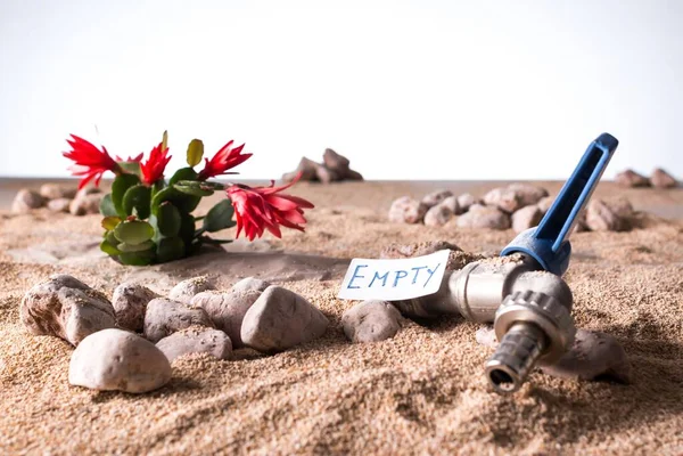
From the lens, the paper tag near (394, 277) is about 54 cm away.
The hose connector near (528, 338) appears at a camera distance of 42 cm.
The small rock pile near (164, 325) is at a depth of 51 cm.
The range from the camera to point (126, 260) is 72 cm.
